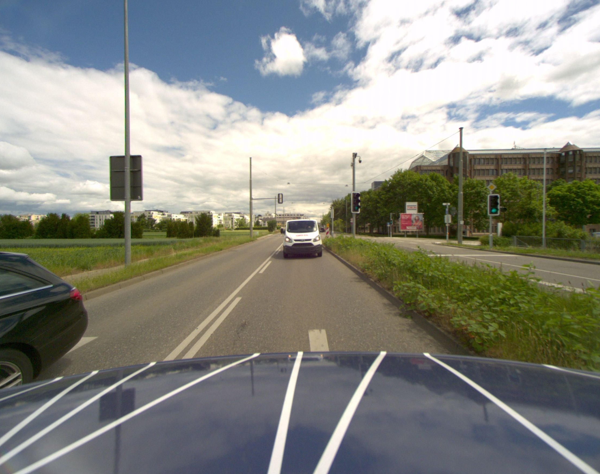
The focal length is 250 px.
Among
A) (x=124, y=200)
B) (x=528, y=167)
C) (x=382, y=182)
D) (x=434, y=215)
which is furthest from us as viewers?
(x=528, y=167)

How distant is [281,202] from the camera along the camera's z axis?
33044 millimetres

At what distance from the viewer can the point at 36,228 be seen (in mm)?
48071

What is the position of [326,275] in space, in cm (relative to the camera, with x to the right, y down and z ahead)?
(92, 130, 847)

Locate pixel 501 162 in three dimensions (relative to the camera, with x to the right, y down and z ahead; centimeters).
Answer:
(5490, -2016, 6610)

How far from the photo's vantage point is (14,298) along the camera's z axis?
2285 millimetres

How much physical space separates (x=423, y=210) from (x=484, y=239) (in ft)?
91.7

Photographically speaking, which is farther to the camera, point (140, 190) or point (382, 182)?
point (382, 182)

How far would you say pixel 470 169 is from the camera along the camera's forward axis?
64842 millimetres

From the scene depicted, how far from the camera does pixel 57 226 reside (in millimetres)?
46398

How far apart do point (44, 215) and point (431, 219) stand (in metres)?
73.0

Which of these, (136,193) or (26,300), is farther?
(136,193)

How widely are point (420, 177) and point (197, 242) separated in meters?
42.4

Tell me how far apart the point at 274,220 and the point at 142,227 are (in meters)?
29.3

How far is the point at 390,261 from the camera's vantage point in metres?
6.32

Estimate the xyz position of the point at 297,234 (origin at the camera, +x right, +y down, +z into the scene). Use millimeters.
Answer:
(-166, -150, 12262)

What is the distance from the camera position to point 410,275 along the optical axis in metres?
4.92

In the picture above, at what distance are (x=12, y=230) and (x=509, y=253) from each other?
73279 mm

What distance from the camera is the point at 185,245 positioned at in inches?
1083

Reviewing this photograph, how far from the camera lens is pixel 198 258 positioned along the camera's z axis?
12.3 metres

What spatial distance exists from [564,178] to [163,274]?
9523 cm

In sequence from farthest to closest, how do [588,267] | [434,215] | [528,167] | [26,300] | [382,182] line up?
[528,167], [382,182], [434,215], [588,267], [26,300]

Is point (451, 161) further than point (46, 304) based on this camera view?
Yes
